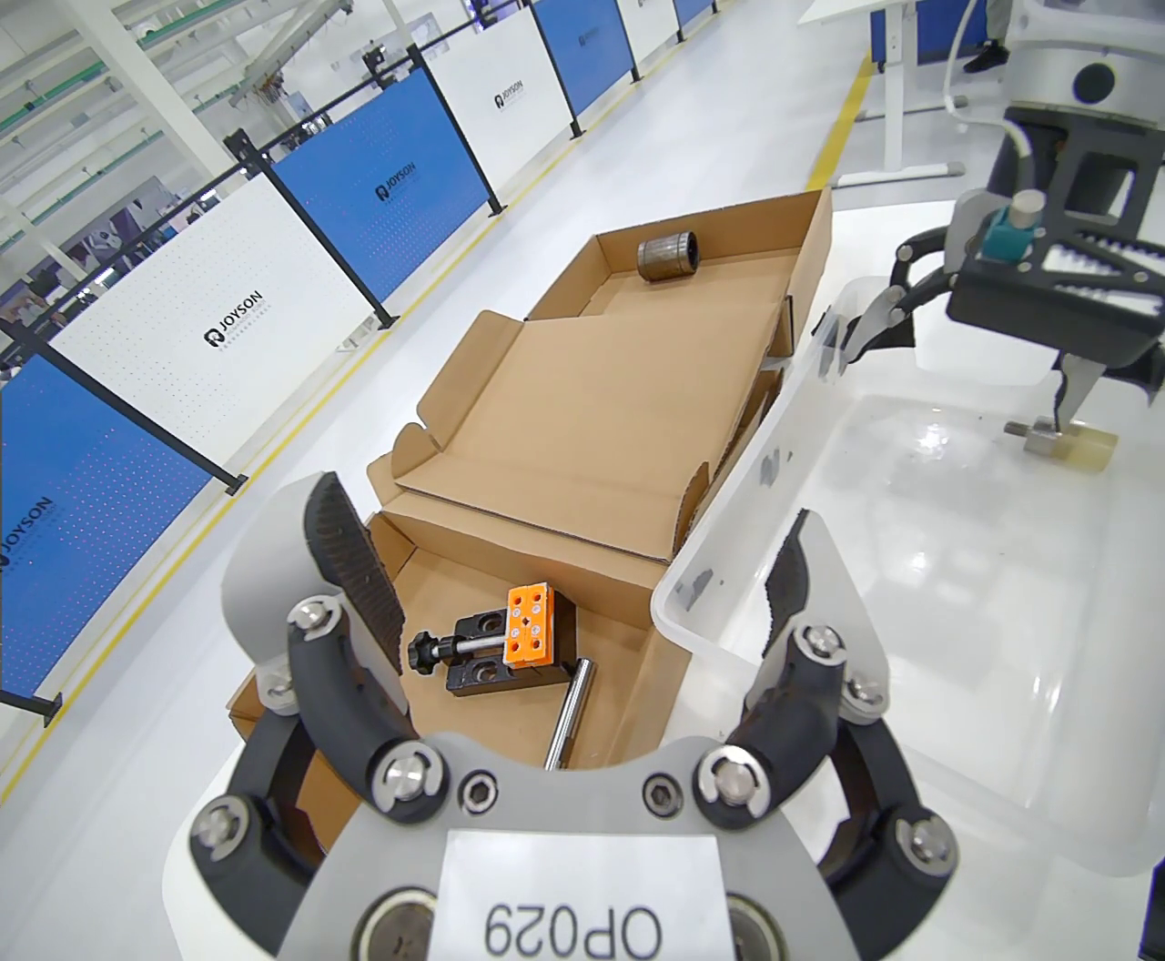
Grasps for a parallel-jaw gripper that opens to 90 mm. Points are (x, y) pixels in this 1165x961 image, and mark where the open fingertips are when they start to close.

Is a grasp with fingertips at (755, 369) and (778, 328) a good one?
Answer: No

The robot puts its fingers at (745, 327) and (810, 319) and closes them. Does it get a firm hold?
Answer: Yes

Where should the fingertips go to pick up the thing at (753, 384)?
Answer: [[738, 347], [797, 349]]

